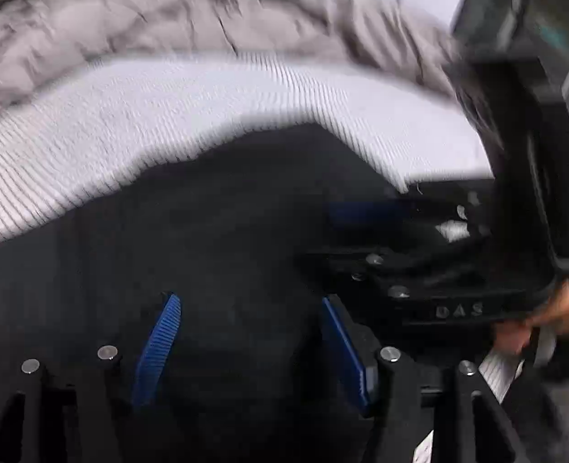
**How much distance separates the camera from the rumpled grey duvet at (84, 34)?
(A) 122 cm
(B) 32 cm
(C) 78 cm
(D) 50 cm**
B

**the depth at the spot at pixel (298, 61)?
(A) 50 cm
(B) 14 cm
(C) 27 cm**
A

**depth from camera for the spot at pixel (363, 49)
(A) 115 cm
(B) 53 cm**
B

